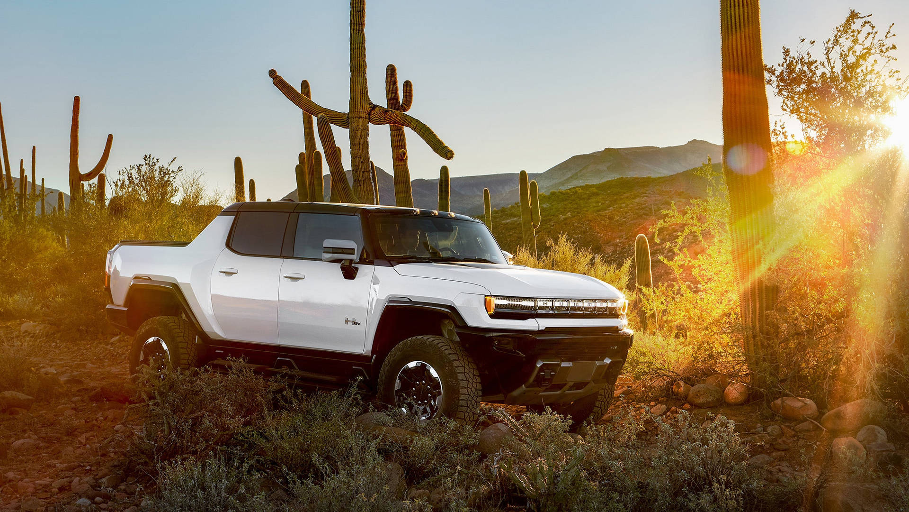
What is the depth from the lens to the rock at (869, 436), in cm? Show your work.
Edges: (855, 437), (886, 432)
Real size across the line of sight ≈ 24.5 cm
Apparent size = sqrt((886 - 855)^2 + (437 - 432)^2) = 31 px
Focal length ≈ 730 px
Distance = focal length * real size / apparent size = 730 * 24.5 / 31 = 576.9 cm
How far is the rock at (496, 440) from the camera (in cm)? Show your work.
Edges: (478, 451), (508, 427)
Real size across the line of sight ≈ 27.9 cm
Apparent size = sqrt((508 - 478)^2 + (451 - 427)^2) = 38 px
Distance = focal length * real size / apparent size = 730 * 27.9 / 38 = 536.0 cm
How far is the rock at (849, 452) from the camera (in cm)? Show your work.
Edges: (831, 452), (866, 452)
Real size across the line of sight ≈ 25.1 cm
Apparent size = 866 - 831 = 35 px
Distance = focal length * real size / apparent size = 730 * 25.1 / 35 = 523.5 cm
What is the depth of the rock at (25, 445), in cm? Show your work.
Edges: (11, 445), (39, 444)
Real size across the line of sight ≈ 23.0 cm
Apparent size = sqrt((39 - 11)^2 + (445 - 444)^2) = 28 px
Distance = focal length * real size / apparent size = 730 * 23.0 / 28 = 599.6 cm
